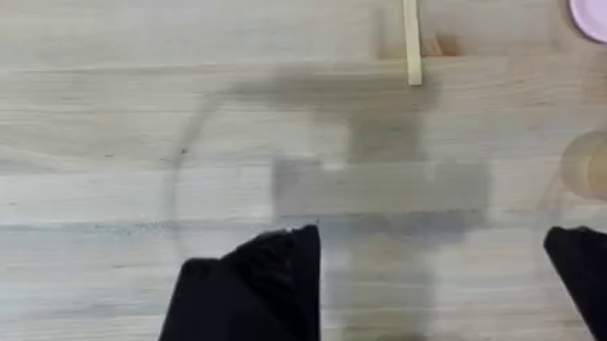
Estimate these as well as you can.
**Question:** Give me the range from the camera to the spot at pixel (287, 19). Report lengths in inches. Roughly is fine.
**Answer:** About 17 inches.

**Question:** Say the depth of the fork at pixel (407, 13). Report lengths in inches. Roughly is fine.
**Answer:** About 17 inches.

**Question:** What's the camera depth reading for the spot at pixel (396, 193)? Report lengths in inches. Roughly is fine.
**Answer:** About 18 inches.

